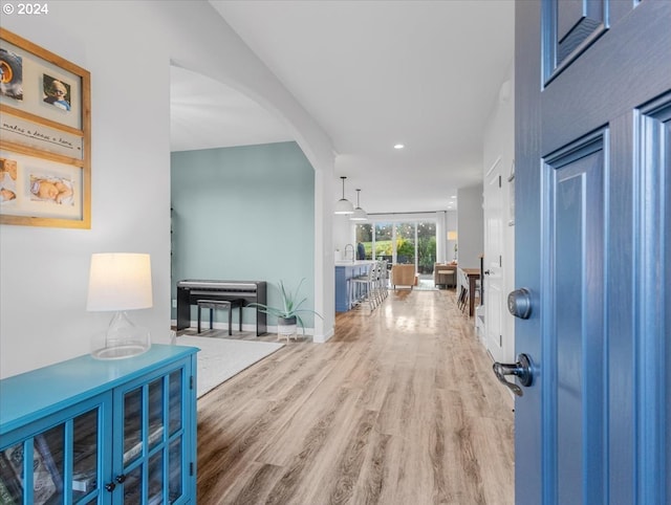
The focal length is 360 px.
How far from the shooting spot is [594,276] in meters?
0.55

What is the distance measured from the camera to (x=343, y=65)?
304cm

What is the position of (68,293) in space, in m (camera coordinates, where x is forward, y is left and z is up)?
(1.40, 1.02, -0.16)

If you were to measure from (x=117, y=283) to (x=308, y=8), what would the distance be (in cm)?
204

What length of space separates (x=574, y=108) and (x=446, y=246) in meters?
13.3

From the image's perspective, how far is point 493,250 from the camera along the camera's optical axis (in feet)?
12.4

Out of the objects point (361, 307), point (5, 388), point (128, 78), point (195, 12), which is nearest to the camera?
point (5, 388)

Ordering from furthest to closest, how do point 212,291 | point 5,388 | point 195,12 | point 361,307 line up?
1. point 361,307
2. point 212,291
3. point 195,12
4. point 5,388

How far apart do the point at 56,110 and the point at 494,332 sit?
3847mm

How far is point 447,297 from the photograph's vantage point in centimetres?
930

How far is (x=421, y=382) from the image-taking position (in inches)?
127

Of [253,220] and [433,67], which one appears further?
[253,220]

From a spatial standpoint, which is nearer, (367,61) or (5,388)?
(5,388)

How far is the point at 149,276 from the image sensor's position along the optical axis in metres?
1.48

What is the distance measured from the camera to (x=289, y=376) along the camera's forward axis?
338 centimetres

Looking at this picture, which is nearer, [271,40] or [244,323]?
[271,40]

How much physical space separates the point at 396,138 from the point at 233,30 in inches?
116

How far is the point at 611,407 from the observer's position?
19.5 inches

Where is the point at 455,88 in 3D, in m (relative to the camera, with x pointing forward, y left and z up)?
(3.48, -1.15, 1.57)

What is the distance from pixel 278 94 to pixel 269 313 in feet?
9.76

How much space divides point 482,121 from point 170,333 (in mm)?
4094

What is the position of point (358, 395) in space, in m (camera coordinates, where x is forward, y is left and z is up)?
(2.94, -0.18, -1.16)

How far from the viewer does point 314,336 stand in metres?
4.71
